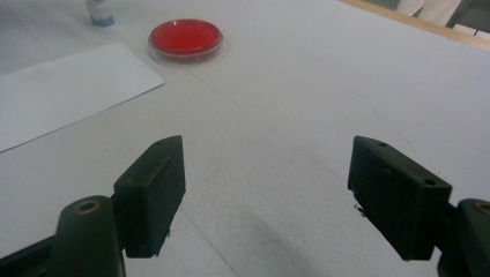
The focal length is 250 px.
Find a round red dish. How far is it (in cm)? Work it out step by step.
Position in the image: (184, 37)
Opposite edges: (149, 37), (221, 37)
Span in the image = 221 − 149 = 72 px
Actual span ≈ 7.6 cm
Distance from the camera = focal length × actual span / span in the image = 250 × 7.6 / 72 = 26.4 cm
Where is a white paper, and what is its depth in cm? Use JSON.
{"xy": [58, 91], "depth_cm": 22.2}
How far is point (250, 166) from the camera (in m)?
0.174
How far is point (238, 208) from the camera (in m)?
0.153
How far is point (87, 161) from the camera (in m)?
0.172
